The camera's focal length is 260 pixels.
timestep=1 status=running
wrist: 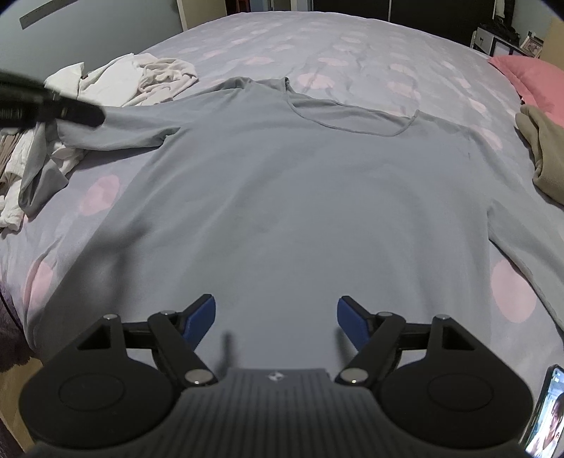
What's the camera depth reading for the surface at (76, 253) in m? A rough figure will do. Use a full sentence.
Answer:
From the viewpoint of this photo, the surface at (76, 253) is 0.24 m away.
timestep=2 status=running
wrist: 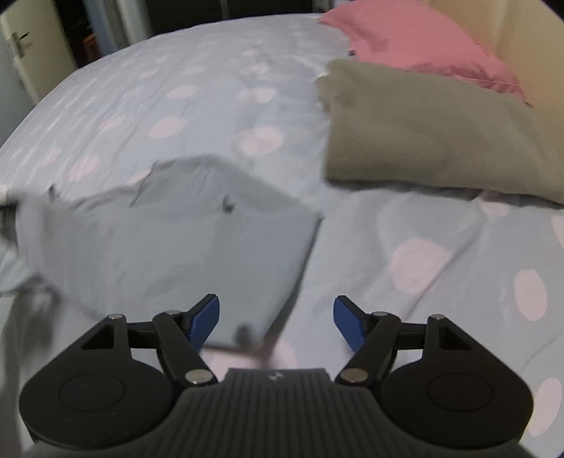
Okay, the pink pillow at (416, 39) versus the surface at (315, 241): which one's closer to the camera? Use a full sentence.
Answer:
Of the pink pillow at (416, 39) and the surface at (315, 241), the lower depth value goes to the surface at (315, 241).
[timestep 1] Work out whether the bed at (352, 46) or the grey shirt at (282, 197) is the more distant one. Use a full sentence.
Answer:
Looking at the bed at (352, 46) and the grey shirt at (282, 197), the one further back is the bed.
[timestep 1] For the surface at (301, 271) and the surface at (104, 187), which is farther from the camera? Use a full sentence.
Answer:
Of the surface at (301, 271) and the surface at (104, 187), the one sitting further away is the surface at (104, 187).
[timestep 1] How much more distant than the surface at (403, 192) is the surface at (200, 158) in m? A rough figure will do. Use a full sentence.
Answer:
The depth gap between the surface at (403, 192) and the farther surface at (200, 158) is 0.05 m.
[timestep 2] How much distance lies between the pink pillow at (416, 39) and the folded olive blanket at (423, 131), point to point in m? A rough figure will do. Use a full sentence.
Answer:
The distance of the pink pillow at (416, 39) from the folded olive blanket at (423, 131) is about 0.45 m.
